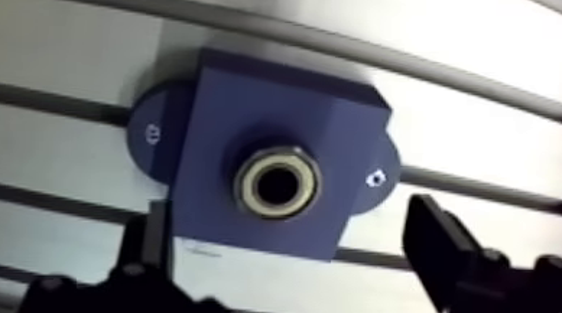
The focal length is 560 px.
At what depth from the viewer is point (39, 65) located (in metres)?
0.207

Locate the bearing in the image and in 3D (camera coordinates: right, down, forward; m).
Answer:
[253, 183], at (-0.010, 0.010, 0.207)

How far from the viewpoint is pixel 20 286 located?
259 millimetres

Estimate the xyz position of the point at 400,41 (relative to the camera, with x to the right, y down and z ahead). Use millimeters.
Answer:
(50, -47, 222)

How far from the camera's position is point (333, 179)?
0.220m

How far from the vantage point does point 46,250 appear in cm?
25.0

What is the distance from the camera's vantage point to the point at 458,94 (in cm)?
23.9

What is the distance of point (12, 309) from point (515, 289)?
247 millimetres

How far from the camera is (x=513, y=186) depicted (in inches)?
10.50

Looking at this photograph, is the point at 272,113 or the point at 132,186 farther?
the point at 132,186

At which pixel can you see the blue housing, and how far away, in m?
(236, 116), 0.202 m

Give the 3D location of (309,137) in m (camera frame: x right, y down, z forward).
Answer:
(0.011, -0.007, 0.211)

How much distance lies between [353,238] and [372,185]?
38mm

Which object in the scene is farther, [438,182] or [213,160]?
[438,182]

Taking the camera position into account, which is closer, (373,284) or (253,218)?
(253,218)

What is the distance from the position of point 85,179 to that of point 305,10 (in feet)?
0.391

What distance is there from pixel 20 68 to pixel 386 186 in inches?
6.45

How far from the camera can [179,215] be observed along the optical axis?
0.716 feet

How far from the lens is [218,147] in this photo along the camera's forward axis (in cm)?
20.7
